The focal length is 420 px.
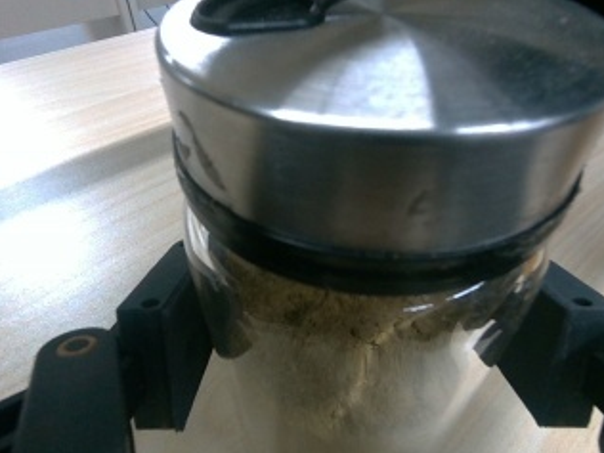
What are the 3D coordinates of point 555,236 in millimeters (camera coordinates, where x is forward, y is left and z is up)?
(229, -143, -5)

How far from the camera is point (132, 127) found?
321 mm

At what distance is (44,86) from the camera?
1.230 ft

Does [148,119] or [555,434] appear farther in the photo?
[148,119]

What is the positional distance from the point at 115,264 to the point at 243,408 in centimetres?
10.6

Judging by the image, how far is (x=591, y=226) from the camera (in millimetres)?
235

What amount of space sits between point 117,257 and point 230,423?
4.44 inches

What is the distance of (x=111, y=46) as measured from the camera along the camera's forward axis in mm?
451

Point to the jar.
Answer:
[385,285]

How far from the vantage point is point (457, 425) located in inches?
6.03

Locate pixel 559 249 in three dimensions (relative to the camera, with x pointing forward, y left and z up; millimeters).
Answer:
(222, -140, -12)

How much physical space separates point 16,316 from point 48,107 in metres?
0.221

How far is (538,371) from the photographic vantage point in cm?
7.7

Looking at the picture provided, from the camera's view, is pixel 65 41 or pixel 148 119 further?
pixel 65 41

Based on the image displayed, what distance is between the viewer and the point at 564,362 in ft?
0.235

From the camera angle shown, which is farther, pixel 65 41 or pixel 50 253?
pixel 65 41

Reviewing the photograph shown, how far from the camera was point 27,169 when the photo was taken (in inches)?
11.01

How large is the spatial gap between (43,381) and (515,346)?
84 millimetres
